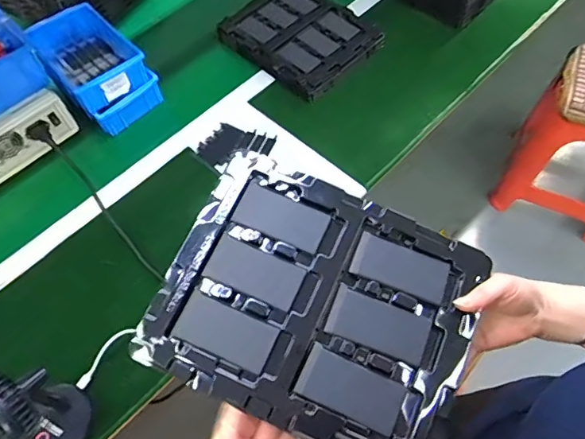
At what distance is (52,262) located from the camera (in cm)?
84.0

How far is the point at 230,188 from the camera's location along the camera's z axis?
19.21 inches

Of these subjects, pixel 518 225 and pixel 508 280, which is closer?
pixel 508 280

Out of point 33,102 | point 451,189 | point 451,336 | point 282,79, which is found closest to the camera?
point 451,336

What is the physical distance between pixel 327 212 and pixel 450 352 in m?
0.169

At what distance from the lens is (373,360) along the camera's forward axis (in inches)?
16.59

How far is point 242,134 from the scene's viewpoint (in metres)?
0.946

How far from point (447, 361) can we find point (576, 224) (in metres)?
1.527

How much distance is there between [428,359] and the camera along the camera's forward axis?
1.388ft

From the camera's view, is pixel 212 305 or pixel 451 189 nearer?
pixel 212 305

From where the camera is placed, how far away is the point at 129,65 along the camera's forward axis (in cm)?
91.9

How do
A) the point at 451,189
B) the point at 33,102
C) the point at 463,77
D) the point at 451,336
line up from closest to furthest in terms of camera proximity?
the point at 451,336, the point at 33,102, the point at 463,77, the point at 451,189

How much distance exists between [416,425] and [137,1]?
1.227 metres

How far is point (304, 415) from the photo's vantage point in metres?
0.408

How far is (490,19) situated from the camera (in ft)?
3.923

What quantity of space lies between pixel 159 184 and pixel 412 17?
2.512 feet

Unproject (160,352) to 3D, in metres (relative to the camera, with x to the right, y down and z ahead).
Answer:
(-0.114, 0.116, 0.435)

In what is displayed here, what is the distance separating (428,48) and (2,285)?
1118 mm

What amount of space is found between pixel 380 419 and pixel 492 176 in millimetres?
1476

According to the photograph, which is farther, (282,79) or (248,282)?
(282,79)

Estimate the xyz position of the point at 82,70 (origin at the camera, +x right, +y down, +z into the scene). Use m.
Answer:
(-0.402, -0.286, 0.967)

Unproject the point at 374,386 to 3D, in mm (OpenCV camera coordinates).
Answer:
(71, 143, 417)

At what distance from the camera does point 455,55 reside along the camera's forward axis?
4.293 ft
